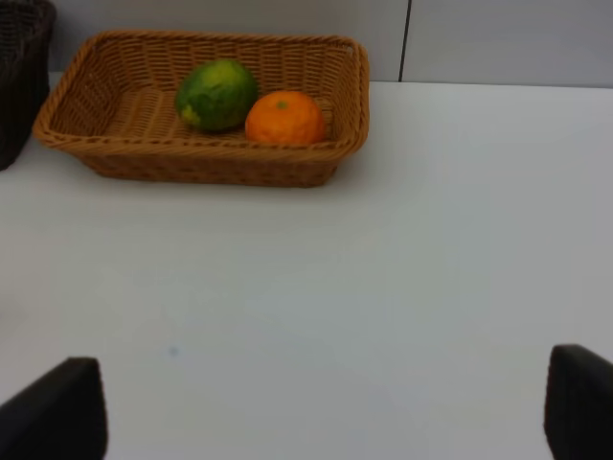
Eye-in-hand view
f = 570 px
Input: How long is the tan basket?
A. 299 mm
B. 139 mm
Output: A
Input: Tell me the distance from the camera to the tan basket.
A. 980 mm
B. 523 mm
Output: B
